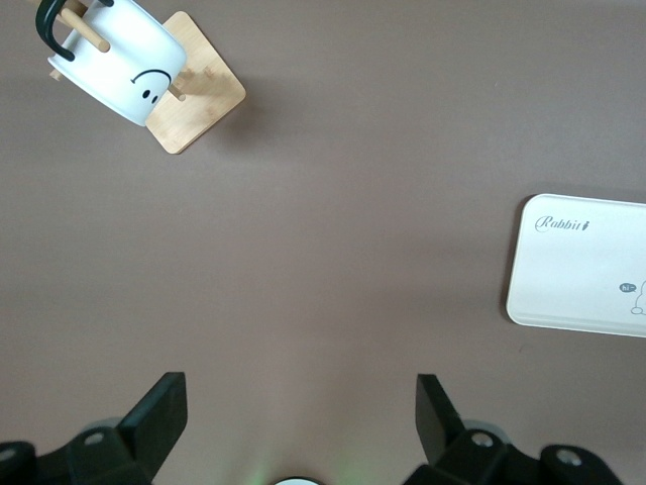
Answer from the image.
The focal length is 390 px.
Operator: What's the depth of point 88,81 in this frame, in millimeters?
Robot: 340 mm.
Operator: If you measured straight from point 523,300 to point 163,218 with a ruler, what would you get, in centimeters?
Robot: 61.9 cm.
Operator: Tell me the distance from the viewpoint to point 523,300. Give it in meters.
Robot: 0.653 m.
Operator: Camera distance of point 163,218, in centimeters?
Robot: 65.2 cm.
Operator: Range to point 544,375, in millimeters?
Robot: 677 mm.
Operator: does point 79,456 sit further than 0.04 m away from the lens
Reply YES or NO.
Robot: YES.
